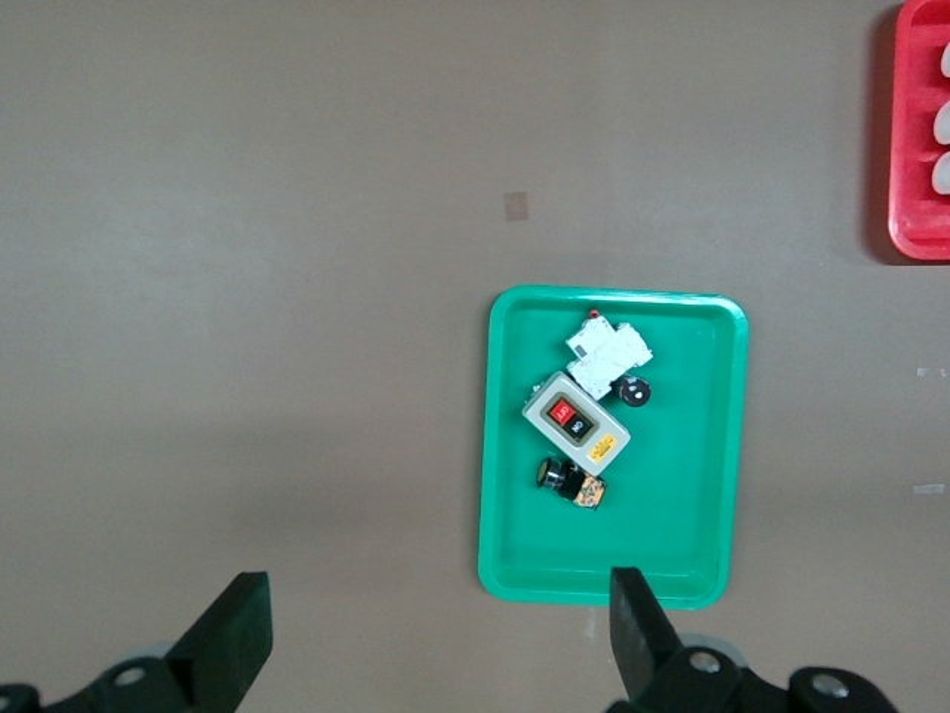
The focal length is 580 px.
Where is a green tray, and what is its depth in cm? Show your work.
Pixel: (661, 520)
Edges: (604, 604), (620, 290)
Apparent span = √((620 − 604)² + (604 − 290)²) = 314 px
Real span ≈ 32.9 cm
Depth = focal length × real span / apparent span = 580 × 32.9 / 314 = 60.8 cm
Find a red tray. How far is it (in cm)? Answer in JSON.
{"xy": [918, 211], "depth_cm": 59.1}
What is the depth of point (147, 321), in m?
0.618
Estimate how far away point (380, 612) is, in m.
0.639
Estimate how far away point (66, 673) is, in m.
0.650
